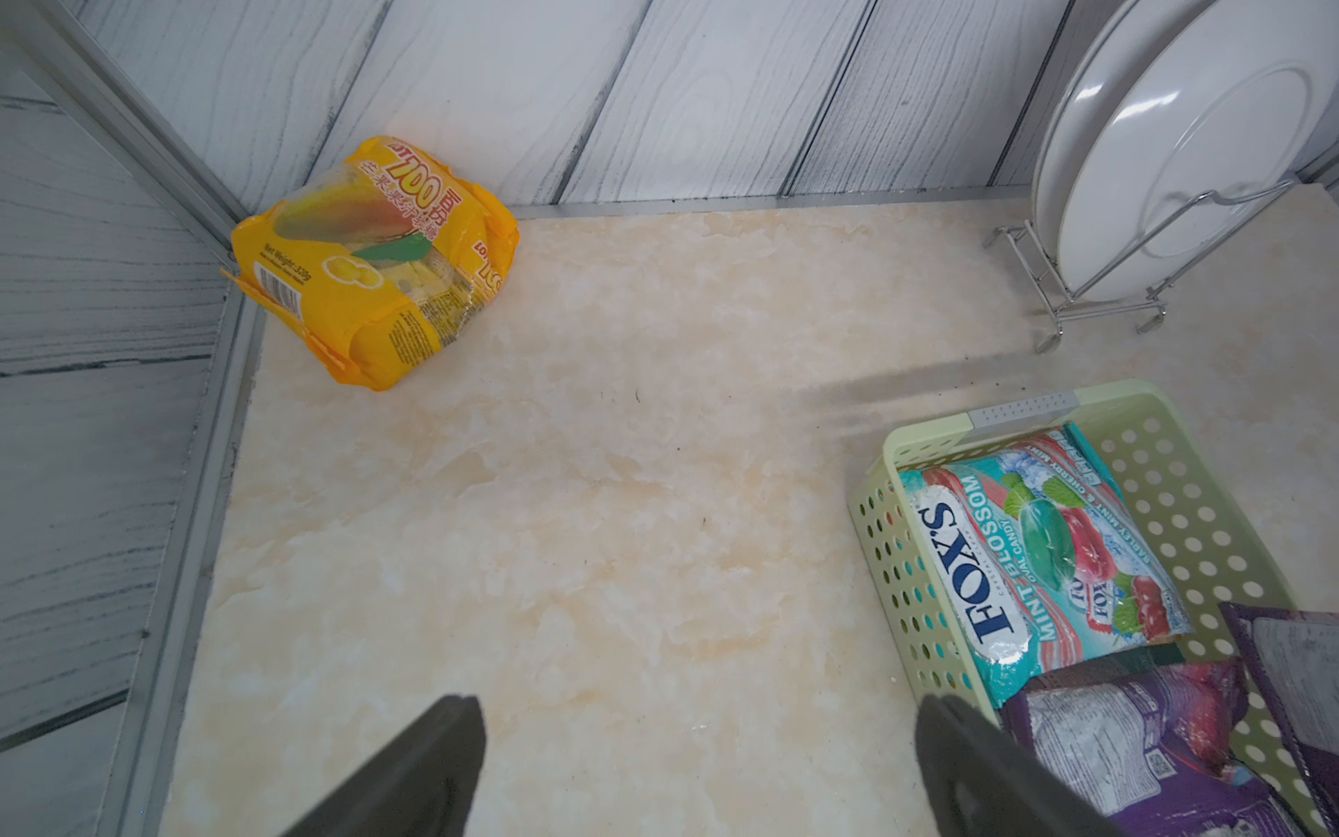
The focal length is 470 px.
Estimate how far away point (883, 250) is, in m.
0.45
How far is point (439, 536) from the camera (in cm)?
31.7
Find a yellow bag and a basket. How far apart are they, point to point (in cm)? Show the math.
Yellow bag: pixel (374, 259), depth ≈ 33.0 cm
Basket: pixel (1197, 530), depth ≈ 29.7 cm
Gap across the image ≈ 57.4 cm
Depth gap = 33.0 - 29.7 = 3.3 cm
Distance = sqrt(gap across the image^2 + depth gap^2) = sqrt(57.4^2 + 3.3^2) = 57.5 cm
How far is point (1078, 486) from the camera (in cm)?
29.9
